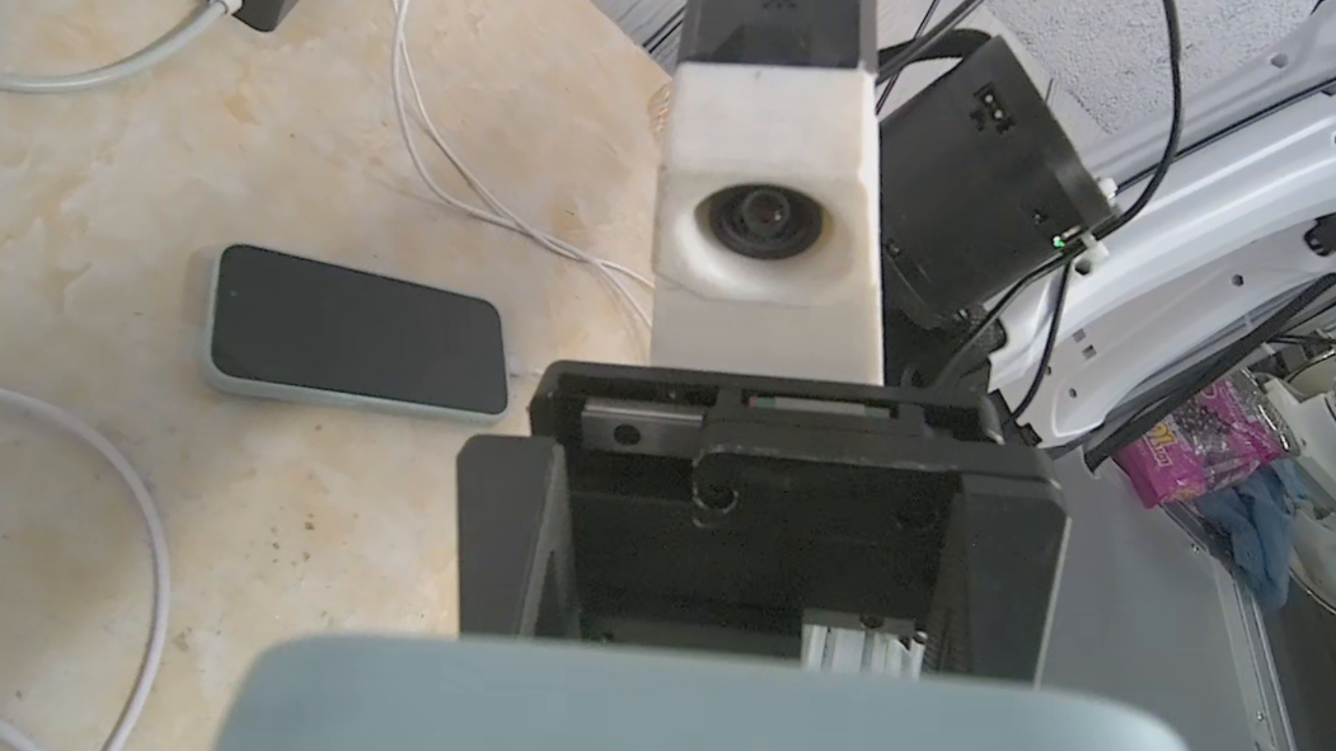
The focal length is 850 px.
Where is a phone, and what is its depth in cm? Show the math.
Pixel: (320, 333)
Edge pixels: (208, 315), (504, 356)
Size in pixels = √((504 − 208)² + (356 − 315)²) = 299 px
Real size ≈ 14.4 cm
Depth = focal length × real size / size in pixels = 850 × 14.4 / 299 = 40.9 cm
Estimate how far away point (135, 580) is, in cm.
31.6
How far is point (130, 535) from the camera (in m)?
0.32
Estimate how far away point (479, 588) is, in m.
0.15
